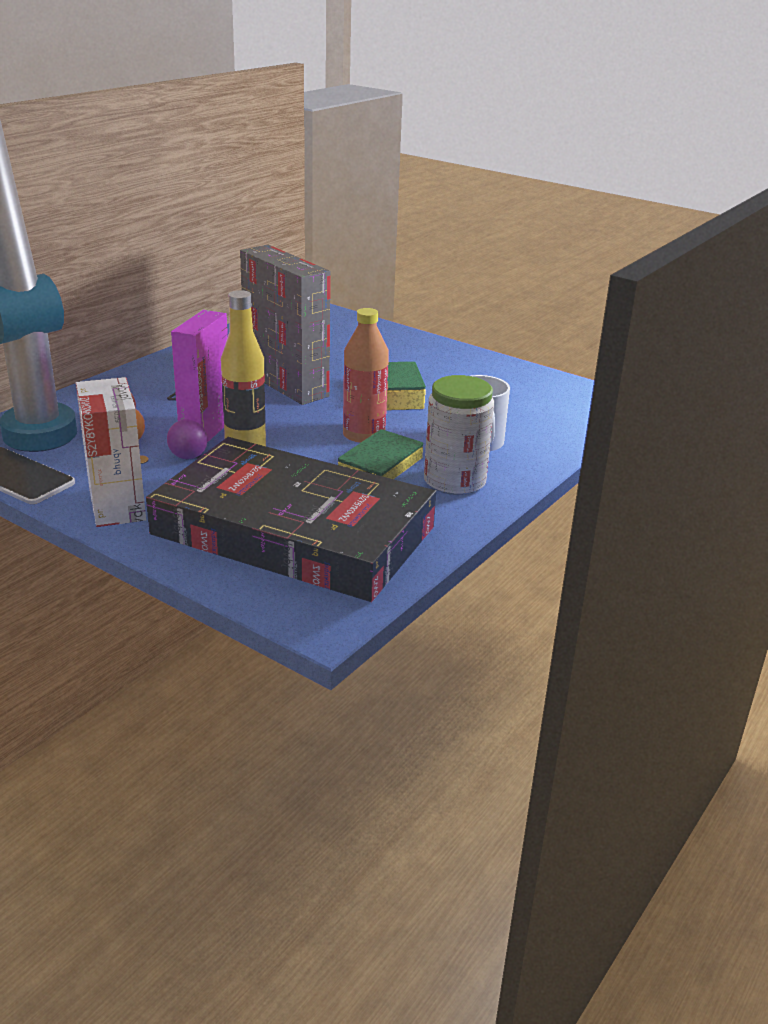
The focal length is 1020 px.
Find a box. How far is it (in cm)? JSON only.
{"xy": [294, 516], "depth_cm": 123.2}
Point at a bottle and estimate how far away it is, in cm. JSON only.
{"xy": [243, 375], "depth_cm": 141.5}
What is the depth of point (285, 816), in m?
1.760
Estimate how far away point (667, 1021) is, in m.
1.461
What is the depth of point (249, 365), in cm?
141.0
